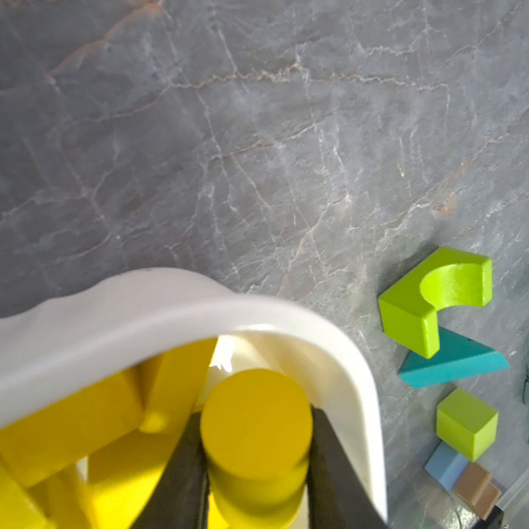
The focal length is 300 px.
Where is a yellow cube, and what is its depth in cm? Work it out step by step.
Location: (465, 423)
Edges: (450, 445), (481, 400)
Span in pixels = √((481 − 450)² + (445 − 400)²) = 55 px
Real span ≈ 4.1 cm
Depth = focal length × real span / span in pixels = 300 × 4.1 / 55 = 22.4 cm
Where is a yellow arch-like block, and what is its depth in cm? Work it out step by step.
Location: (451, 280)
Edges: (393, 338), (479, 255)
Span in pixels = √((479 − 393)² + (338 − 255)²) = 120 px
Real span ≈ 6.4 cm
Depth = focal length × real span / span in pixels = 300 × 6.4 / 120 = 16.0 cm
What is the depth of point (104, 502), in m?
0.083
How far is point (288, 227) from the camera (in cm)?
13.2
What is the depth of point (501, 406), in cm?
30.6
